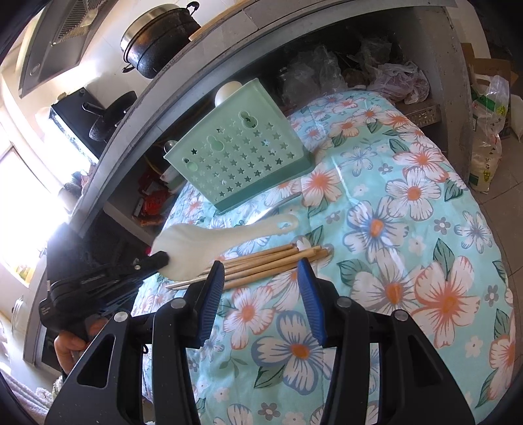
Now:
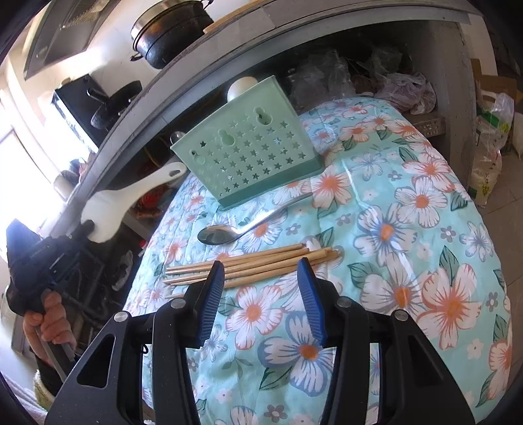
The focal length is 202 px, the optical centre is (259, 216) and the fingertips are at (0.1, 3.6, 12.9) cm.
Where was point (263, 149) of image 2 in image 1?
[252, 152]
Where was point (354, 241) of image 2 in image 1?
[344, 239]
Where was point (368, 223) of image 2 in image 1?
[357, 219]
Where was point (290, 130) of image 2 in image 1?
[276, 131]
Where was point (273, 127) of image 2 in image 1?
[259, 129]
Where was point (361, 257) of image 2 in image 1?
[350, 254]
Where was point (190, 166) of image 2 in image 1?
[184, 174]
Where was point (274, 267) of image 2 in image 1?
[266, 268]
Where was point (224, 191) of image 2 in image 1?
[219, 196]
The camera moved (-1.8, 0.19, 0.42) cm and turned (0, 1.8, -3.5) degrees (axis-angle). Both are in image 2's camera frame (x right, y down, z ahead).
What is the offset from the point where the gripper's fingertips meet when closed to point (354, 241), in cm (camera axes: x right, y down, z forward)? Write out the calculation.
In image 1: (344, 239)
Lens distortion: too large to triangulate
Depth by eye: about 17.7 cm
Right of the camera: about 9.2 cm
Down from the camera: about 2.5 cm
Offset = (right, down, depth) - fingertips = (9.2, 2.5, 17.7) - (0.1, 3.6, 12.9) = (9.1, -1.1, 4.8) cm
Between the fingers? no
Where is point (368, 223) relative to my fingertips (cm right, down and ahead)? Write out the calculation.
In image 1: (357, 219)
Lens distortion: too large to triangulate
Depth by eye: about 18.1 cm
Right of the camera: about 10.9 cm
Down from the camera: about 0.7 cm
Offset = (right, down, depth) - fingertips = (10.9, 0.7, 18.1) - (0.1, 3.6, 12.9) = (10.8, -2.9, 5.2) cm
Between the fingers? no
